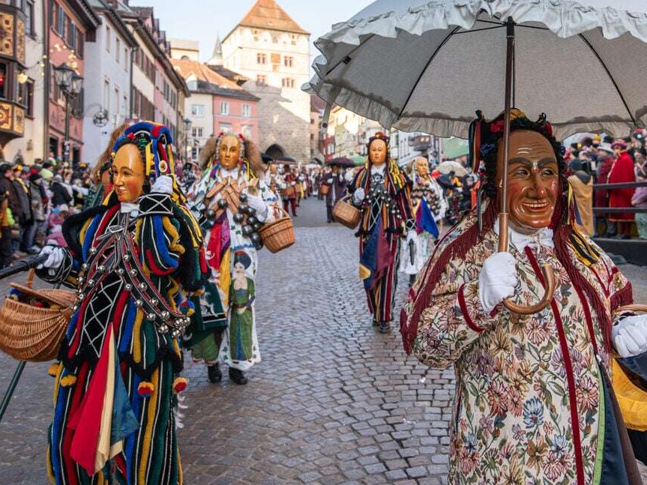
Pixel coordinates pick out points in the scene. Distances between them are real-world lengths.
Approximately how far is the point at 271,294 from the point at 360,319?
90.1 inches

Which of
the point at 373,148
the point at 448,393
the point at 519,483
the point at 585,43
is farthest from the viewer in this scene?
the point at 373,148

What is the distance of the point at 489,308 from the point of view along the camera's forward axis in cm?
195

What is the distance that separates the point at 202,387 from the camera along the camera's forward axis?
5.66m

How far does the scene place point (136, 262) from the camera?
310 centimetres

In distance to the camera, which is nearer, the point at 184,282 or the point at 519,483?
the point at 519,483

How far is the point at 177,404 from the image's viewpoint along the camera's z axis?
345 cm

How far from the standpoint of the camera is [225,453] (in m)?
4.20

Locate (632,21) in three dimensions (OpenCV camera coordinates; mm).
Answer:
(832, -595, 1864)

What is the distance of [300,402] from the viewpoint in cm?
521

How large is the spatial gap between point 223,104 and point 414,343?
7907 cm

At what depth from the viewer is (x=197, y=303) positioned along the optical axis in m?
3.80

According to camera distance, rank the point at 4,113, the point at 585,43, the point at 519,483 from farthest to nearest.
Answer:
the point at 4,113
the point at 585,43
the point at 519,483

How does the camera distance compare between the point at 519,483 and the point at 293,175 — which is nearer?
the point at 519,483

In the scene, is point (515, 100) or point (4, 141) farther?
point (4, 141)

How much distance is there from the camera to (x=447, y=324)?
2.06 metres

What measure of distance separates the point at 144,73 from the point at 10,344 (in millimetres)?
45530

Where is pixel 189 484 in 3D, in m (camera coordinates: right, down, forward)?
(-0.74, 1.33, 3.78)

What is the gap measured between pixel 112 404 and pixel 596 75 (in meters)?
2.38

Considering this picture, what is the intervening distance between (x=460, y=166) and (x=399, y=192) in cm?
1317

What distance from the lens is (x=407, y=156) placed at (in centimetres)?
5837

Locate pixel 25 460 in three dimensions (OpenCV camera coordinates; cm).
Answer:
(-181, 132, 419)

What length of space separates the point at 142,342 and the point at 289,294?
7393 mm
